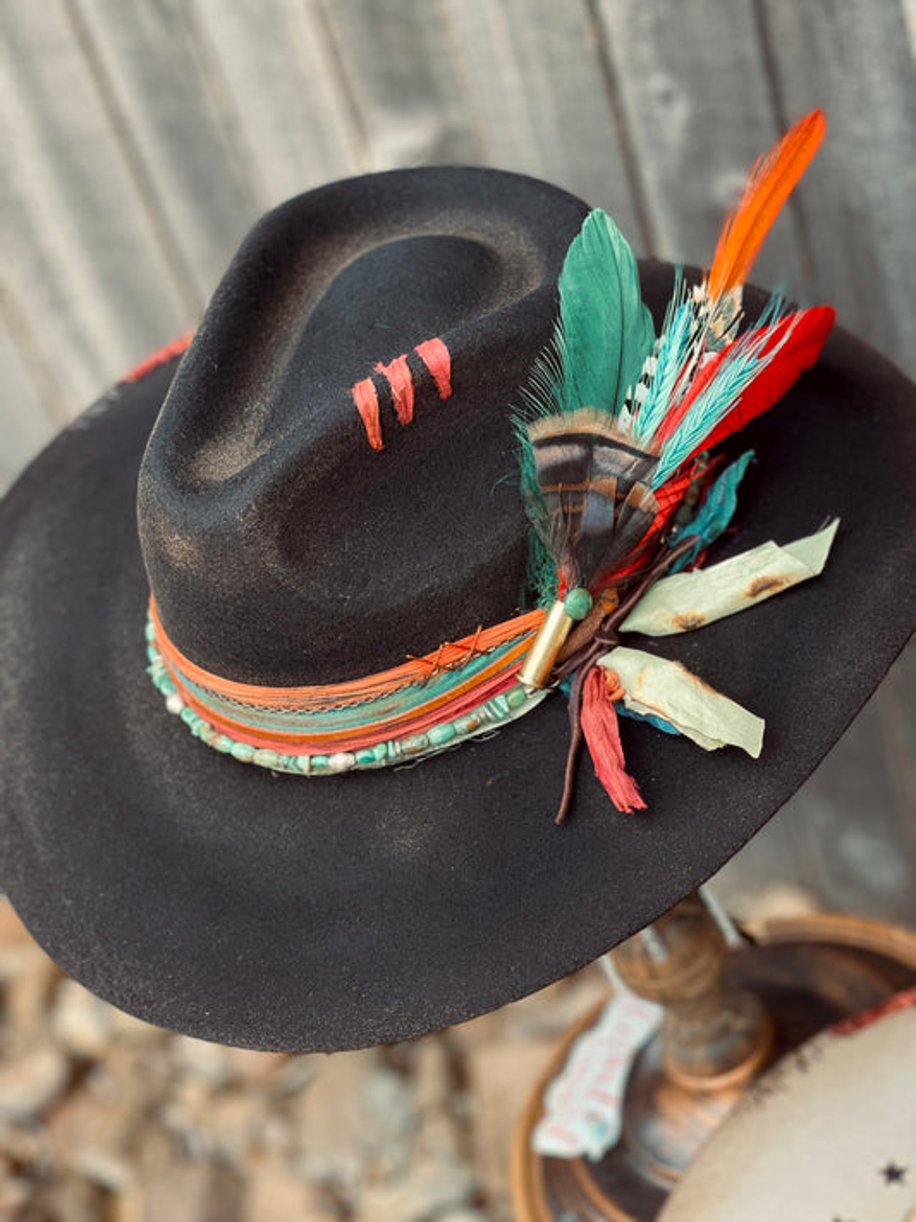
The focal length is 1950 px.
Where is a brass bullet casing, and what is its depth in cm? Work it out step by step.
Position in the image: (545, 647)
Endpoints: (528, 686), (562, 604)
Apparent span = √((562 - 528)² + (686 - 604)²) = 89 px
Physical span ≈ 3.0 cm
Distance from the camera = focal length × physical span / apparent span = 1950 × 3.0 / 89 = 65.7 cm
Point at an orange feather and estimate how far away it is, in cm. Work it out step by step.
Position in the image: (763, 203)
Endpoints: (710, 296), (817, 110)
Apparent span = √((817 - 710)² + (296 - 110)²) = 215 px
Physical span ≈ 7.3 cm
Distance from the camera = focal length × physical span / apparent span = 1950 × 7.3 / 215 = 66.2 cm
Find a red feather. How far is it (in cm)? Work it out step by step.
Position in the image: (779, 368)
Endpoints: (691, 456), (829, 306)
Apparent span = √((829 - 691)² + (456 - 306)²) = 204 px
Physical span ≈ 7.1 cm
Distance from the camera = focal length × physical span / apparent span = 1950 × 7.1 / 204 = 67.9 cm
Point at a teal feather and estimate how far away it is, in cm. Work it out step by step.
Position in the image: (722, 391)
Endpoints: (652, 485), (784, 305)
Apparent span = √((784 - 652)² + (485 - 305)²) = 223 px
Physical span ≈ 7.5 cm
Distance from the camera = focal length × physical span / apparent span = 1950 × 7.5 / 223 = 65.6 cm
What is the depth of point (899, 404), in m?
0.728
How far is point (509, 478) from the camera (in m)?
0.665
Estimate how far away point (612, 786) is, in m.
0.643
